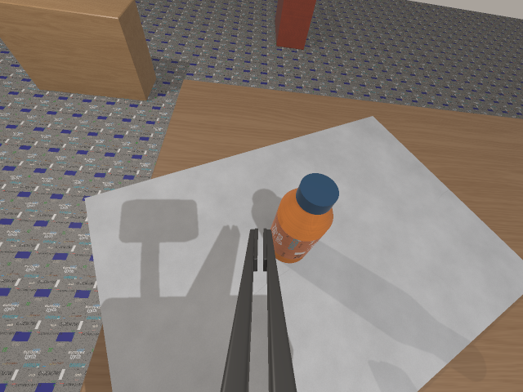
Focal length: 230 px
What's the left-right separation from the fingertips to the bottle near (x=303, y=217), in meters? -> Just about 0.033 meters right.
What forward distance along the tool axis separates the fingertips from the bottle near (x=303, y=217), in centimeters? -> The bottle near (x=303, y=217) is 1.2 centimeters ahead.
